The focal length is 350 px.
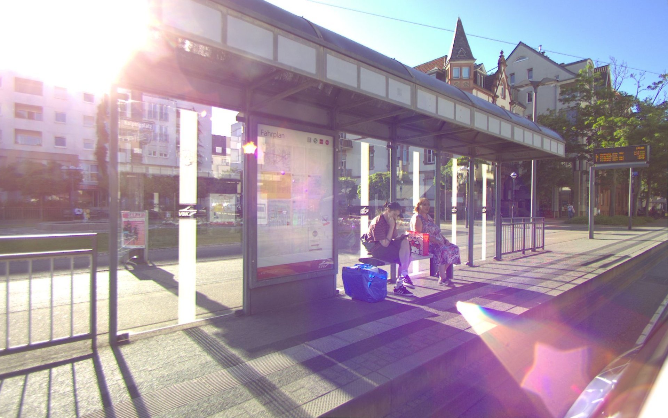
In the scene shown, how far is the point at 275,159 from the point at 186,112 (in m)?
1.06

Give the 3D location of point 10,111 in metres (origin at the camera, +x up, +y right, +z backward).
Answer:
(10.00, -35.39, -38.32)

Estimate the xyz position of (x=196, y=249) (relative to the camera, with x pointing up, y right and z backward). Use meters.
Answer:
(-0.45, -1.37, -3.56)

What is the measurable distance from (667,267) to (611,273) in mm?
3597

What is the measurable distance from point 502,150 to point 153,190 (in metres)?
29.4

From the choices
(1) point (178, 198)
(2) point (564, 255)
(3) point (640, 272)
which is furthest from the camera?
(2) point (564, 255)

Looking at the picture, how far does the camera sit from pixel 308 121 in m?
4.45

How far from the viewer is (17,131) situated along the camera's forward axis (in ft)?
131

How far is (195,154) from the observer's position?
3553 millimetres

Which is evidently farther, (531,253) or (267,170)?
(531,253)

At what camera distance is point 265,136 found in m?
3.99

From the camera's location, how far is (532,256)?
321 inches

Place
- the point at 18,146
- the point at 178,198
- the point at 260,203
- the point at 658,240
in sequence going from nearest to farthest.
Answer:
1. the point at 178,198
2. the point at 260,203
3. the point at 658,240
4. the point at 18,146

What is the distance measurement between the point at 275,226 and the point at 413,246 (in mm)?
1952

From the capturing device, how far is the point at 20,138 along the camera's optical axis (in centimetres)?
4335

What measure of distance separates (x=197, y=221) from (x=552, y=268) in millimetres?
6233

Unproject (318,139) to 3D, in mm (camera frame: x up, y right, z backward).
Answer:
(821, -147, -4540)

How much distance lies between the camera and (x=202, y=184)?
11.5 ft

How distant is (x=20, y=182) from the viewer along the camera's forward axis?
977 inches

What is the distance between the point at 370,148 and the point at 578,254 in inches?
252

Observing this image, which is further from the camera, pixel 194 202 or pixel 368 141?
pixel 368 141

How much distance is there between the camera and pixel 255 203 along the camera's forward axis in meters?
3.86

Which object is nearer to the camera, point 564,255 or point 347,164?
point 564,255
